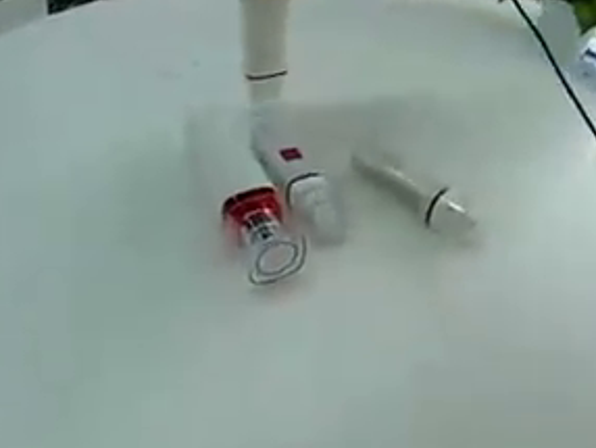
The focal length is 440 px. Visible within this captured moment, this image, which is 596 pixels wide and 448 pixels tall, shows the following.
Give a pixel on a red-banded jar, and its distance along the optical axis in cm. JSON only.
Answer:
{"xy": [261, 230], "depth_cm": 27.5}

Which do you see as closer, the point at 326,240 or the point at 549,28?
the point at 326,240

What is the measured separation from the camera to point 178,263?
287 millimetres

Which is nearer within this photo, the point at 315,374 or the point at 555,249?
the point at 315,374

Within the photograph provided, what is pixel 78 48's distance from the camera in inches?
23.93

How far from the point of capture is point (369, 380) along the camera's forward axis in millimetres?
231

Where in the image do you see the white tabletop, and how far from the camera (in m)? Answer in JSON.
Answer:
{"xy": [88, 409], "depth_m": 0.208}

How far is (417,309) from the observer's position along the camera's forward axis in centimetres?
26.9

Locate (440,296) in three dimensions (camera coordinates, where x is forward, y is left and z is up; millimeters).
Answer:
(278, -94, -47)

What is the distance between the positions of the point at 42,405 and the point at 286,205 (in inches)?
8.27

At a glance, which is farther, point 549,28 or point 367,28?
point 549,28

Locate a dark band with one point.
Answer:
(434, 203)

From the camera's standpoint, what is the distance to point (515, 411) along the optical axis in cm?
21.6

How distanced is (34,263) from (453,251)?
311 millimetres

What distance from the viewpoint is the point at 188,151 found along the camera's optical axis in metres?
0.385

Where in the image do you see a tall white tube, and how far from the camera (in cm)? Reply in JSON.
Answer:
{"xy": [267, 44], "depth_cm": 38.0}

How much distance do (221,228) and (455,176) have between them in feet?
0.702

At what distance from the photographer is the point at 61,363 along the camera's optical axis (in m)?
0.227

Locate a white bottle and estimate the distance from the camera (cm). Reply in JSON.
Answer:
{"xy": [299, 186], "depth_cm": 31.4}

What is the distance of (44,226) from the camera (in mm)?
312

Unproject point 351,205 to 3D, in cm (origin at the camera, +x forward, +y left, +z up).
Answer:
(34.0, -4.1, 1.5)

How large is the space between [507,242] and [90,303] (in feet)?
1.018
